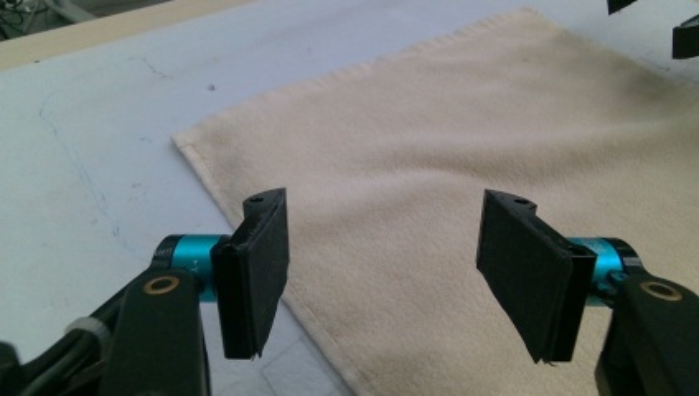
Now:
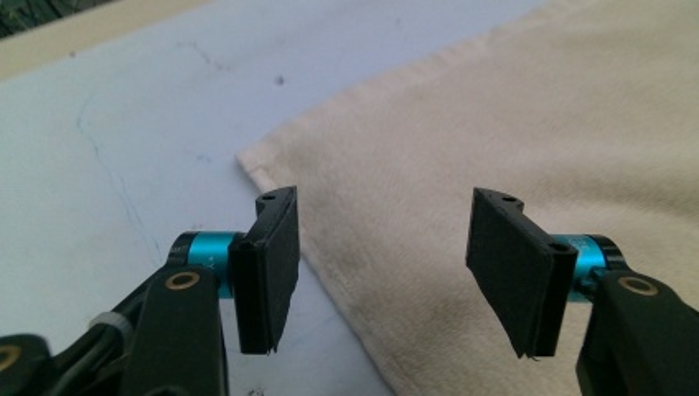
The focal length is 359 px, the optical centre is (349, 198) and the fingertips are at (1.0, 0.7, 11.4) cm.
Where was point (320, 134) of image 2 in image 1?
[235, 121]
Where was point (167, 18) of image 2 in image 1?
[122, 38]
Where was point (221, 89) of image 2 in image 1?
[163, 92]
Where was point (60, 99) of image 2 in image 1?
[24, 95]
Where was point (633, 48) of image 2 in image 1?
[473, 74]
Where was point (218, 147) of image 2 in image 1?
[157, 132]
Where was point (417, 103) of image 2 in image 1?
[312, 104]
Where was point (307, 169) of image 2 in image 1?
[224, 145]
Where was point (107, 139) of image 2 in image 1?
[66, 124]
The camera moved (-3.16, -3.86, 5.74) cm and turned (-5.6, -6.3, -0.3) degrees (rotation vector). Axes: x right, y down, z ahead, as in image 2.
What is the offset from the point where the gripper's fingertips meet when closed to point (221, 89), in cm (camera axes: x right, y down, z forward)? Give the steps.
In image 1: (163, 92)
Lens distortion: small
With the camera's turn undone = (163, 92) rotated by (5.6, 6.3, 0.3) degrees = (206, 58)
Shift in y = 58 − 89 = -31 px
Pixels from centre = 58 − 198 = -140 px
Depth = (focal length × move down − pixels from centre × move ahead) ÷ shift = (359 × (-3.86) − (-140) × 5.74) ÷ (-31) = (-1385.74 − (-803.6)) ÷ (-31) = -582.14 ÷ (-31) = 18.8 cm
Right of the camera = (x − centre x) × depth ÷ focal length = (221 − 349) × 18.8 ÷ 359 = -6.7 cm
Down from the camera = (y − centre y) × depth ÷ focal length = (89 − 198) × 18.8 ÷ 359 = -5.7 cm
Offset = (right, down, depth) − fingertips = (-6.7, -5.7, 18.8) − (1.0, 0.7, 11.4) = (-7.7, -6.4, 7.4) cm
Between the fingers? no
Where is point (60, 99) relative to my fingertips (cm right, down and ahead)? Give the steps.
In image 1: (24, 95)
Lens distortion: small
With the camera's turn undone = (24, 95) rotated by (5.6, 6.3, 0.3) degrees = (81, 65)
Shift in y = 65 − 99 = -34 px
Pixels from centre = 65 − 198 = -133 px
Depth = (focal length × move down − pixels from centre × move ahead) ÷ shift = (359 × (-3.86) − (-133) × 5.74) ÷ (-34) = (-1385.74 − (-763.42)) ÷ (-34) = -622.32 ÷ (-34) = 18.3 cm
Right of the camera ≈ -14.9 cm
Down from the camera ≈ -5.1 cm
Offset = (right, down, depth) − fingertips = (-14.9, -5.1, 18.3) − (1.0, 0.7, 11.4) = (-15.9, -5.8, 6.9) cm
Between the fingers? no
